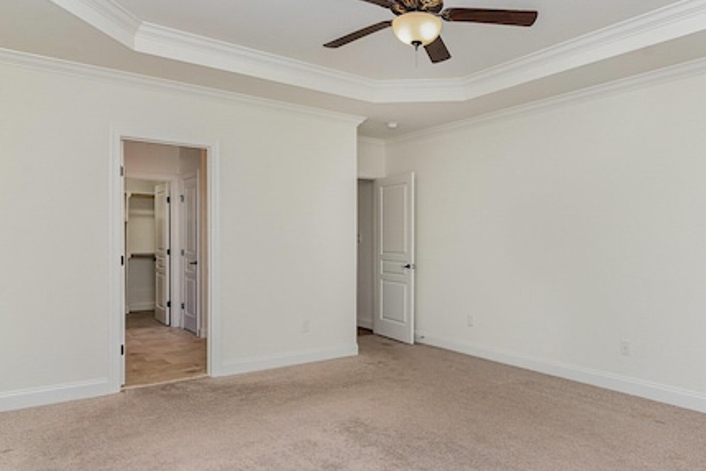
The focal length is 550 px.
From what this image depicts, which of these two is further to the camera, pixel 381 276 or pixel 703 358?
pixel 381 276

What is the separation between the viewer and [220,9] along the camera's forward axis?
12.0ft

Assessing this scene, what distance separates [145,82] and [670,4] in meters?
3.97

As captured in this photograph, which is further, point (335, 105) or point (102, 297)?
point (335, 105)

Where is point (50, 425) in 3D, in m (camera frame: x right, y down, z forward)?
(-1.99, 1.27, 3.80)

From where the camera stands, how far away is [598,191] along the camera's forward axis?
4.59 meters

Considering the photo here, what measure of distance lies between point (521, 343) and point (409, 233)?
6.18 feet

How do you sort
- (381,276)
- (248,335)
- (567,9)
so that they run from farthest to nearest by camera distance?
1. (381,276)
2. (248,335)
3. (567,9)

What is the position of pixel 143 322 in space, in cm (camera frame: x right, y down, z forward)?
(-297, 125, 811)

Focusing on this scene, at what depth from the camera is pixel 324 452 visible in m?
3.24

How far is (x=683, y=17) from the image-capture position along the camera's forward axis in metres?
3.35

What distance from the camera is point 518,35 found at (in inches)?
153

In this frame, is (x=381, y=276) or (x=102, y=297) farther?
(x=381, y=276)

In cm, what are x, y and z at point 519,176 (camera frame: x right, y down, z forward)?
(166, -58, 529)

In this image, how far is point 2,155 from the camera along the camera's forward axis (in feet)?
13.7

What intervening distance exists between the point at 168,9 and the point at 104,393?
9.68 ft

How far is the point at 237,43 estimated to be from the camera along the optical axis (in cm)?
430

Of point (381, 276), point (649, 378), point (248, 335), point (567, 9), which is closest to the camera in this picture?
point (567, 9)

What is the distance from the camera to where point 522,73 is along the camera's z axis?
14.7ft

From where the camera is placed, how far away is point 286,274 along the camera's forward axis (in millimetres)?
5507

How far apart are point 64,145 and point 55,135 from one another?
0.09 meters

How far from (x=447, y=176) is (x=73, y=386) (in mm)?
4100

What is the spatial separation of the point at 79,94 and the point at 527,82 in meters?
3.58
